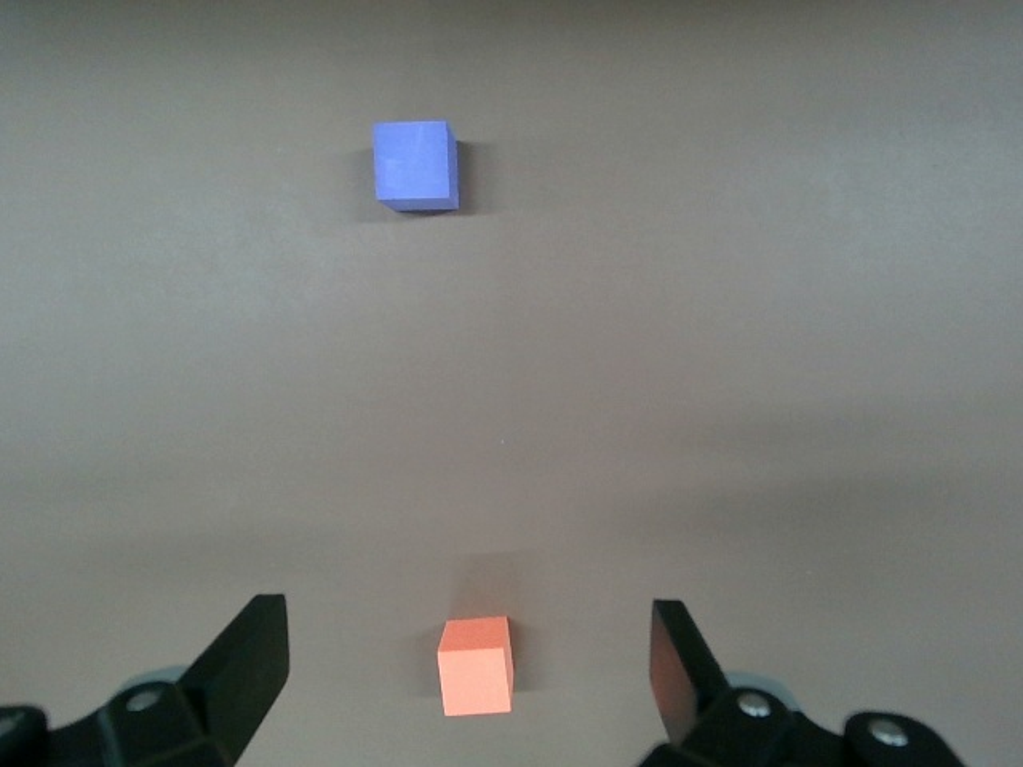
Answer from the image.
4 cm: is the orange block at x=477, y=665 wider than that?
Yes
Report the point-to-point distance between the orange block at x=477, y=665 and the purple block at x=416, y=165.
Best guess: 43.4 cm.
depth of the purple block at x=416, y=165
Roughly 49.2 cm from the viewpoint.
